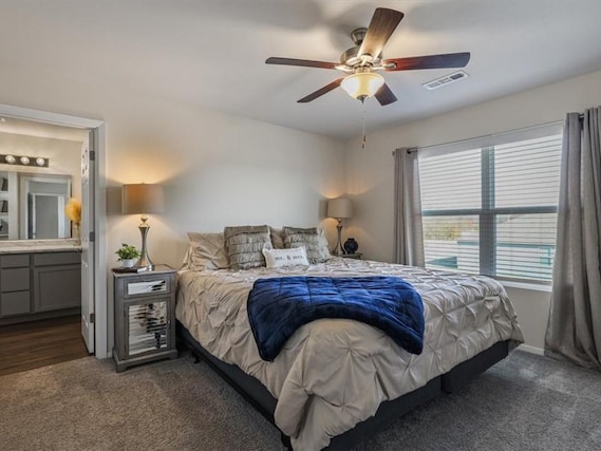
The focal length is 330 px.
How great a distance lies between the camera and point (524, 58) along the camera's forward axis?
8.37 feet

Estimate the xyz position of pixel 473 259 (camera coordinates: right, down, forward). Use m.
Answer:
(1.92, 0.37, 3.64)

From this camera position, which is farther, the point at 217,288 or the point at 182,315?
the point at 182,315

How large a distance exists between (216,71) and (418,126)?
254 cm

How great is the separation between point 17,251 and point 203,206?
2449 mm

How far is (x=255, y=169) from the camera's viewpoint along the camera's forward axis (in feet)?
13.2

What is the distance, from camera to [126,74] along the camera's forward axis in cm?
277

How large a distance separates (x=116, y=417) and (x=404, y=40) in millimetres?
3113

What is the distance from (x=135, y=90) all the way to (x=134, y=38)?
37.7 inches

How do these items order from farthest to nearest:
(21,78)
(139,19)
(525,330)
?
1. (525,330)
2. (21,78)
3. (139,19)

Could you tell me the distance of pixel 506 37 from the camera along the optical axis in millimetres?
2259

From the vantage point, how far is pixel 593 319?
268cm

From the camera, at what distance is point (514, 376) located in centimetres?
259

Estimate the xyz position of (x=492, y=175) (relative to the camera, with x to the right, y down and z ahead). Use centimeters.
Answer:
(203, -52, 346)

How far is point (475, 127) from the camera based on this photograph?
3.54 meters

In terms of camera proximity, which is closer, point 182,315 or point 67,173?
point 182,315

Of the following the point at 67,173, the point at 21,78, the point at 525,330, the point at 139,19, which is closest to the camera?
the point at 139,19

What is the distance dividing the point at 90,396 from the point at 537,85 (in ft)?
14.7

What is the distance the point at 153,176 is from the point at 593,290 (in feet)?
13.2

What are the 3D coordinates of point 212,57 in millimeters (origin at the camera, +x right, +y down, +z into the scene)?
(-672, -1286, 2502)

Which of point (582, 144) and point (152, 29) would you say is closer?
point (152, 29)

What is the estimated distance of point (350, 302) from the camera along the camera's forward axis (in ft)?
5.41

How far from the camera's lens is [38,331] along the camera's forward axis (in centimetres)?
375
